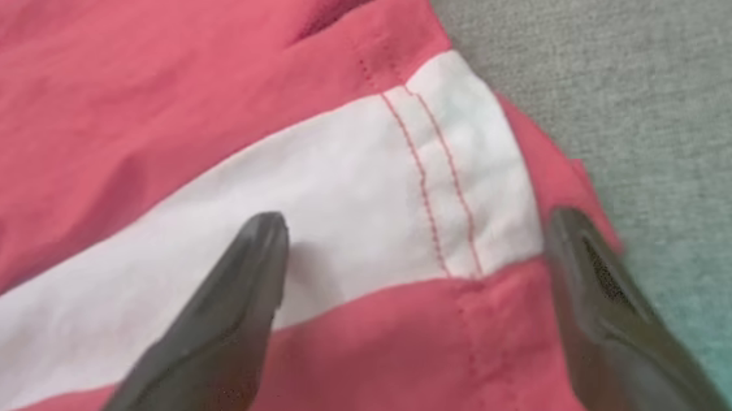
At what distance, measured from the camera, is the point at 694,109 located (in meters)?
0.106

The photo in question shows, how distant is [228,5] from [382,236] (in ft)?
0.353

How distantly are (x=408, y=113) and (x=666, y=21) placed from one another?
0.177 ft

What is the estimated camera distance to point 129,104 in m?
0.170

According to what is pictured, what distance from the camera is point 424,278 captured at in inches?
3.85

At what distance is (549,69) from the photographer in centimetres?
12.4

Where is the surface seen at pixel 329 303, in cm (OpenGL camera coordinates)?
(-0.6, -1.5, -10.1)

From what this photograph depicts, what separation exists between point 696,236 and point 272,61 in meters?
0.086

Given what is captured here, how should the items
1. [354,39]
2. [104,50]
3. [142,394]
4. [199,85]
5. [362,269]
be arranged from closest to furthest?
[142,394] < [362,269] < [354,39] < [199,85] < [104,50]

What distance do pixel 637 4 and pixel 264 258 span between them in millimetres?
88

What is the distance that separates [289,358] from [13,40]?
188mm

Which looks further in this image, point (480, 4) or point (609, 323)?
point (480, 4)

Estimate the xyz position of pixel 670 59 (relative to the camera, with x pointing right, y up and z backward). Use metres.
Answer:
(0.056, 0.027, -0.113)

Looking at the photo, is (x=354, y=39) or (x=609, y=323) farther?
(x=354, y=39)

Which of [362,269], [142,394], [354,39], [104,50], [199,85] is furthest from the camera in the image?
[104,50]

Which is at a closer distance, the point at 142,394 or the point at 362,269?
the point at 142,394

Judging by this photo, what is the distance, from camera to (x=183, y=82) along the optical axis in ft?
0.550

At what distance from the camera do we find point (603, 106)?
11.4 centimetres

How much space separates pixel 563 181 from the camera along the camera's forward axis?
0.335ft

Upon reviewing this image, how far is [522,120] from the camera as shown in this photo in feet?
0.361

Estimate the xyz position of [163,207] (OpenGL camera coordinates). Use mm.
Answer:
(-38, 0, -122)

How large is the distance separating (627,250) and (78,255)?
3.82 inches

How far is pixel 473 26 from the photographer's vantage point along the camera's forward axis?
0.141 metres
